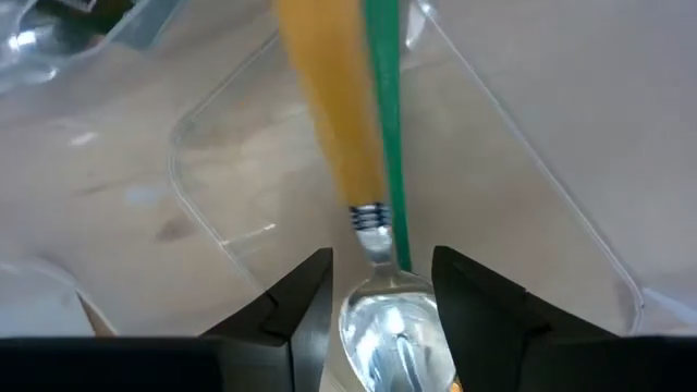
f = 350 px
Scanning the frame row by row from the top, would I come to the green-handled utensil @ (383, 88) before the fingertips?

Yes.

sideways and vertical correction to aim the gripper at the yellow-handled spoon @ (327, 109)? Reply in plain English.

Adjust 0.019 meters to the left and 0.043 meters up.

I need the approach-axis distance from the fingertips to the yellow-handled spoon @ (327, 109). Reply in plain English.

The yellow-handled spoon @ (327, 109) is 0.030 meters ahead.

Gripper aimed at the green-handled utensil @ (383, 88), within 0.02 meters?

no

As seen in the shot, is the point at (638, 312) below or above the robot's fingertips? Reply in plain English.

The point at (638, 312) appears below the robot's fingertips in the shot.

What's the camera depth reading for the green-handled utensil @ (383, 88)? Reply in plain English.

Approximately 0.128 meters.

